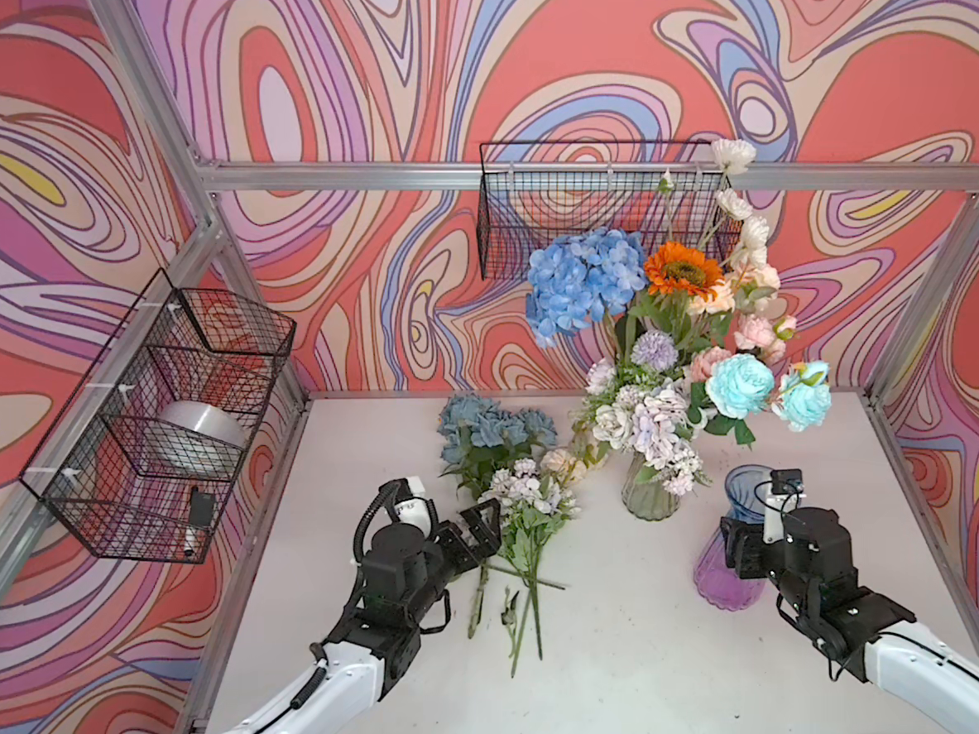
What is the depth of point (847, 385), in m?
1.304
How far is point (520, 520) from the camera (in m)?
0.955
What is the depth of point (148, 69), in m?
0.794
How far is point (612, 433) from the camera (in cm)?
81.5
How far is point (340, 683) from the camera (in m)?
0.549
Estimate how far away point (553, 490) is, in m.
0.972
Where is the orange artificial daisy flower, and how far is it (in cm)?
(674, 266), 77.1 cm
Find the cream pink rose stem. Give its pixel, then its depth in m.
(747, 287), 0.853 m
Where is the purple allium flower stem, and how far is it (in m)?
(654, 349), 0.822 m
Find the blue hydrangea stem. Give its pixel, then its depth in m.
(579, 279), 0.722 m
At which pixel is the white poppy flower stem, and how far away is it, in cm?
(732, 154), 76.7 cm
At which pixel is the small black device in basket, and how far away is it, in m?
(201, 509), 0.741 m
